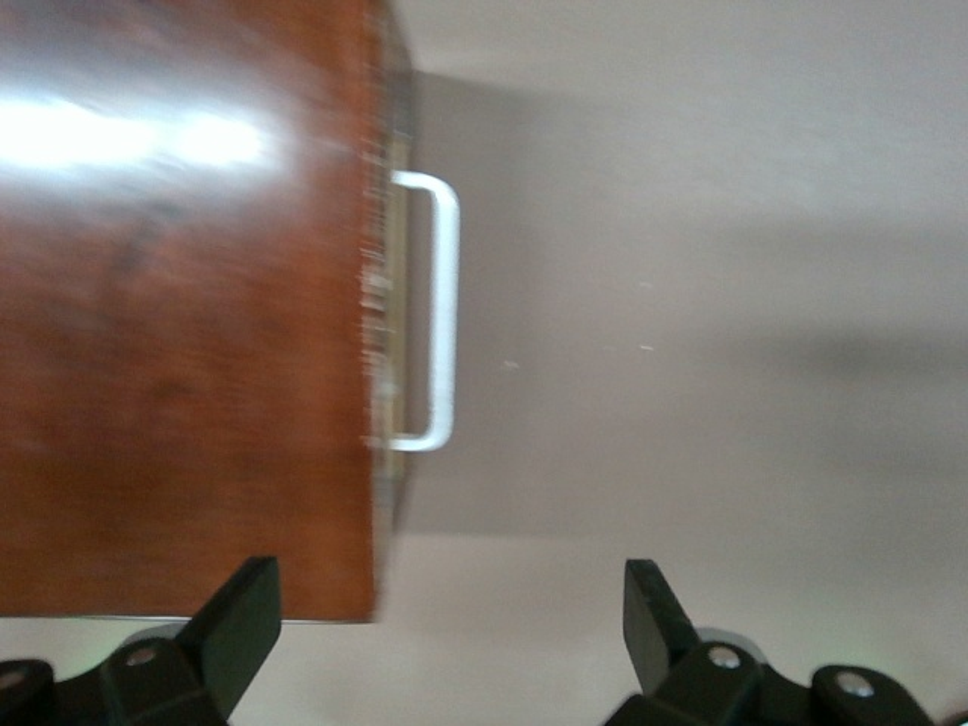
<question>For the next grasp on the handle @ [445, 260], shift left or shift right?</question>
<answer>left</answer>
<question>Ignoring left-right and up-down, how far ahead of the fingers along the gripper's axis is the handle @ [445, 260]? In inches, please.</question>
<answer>7.3</answer>
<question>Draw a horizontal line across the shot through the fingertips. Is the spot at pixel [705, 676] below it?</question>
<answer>yes</answer>
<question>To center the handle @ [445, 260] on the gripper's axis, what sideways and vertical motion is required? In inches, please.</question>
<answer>left 0.6 / up 4.3</answer>
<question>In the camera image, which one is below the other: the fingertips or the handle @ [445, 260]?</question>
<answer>the fingertips</answer>
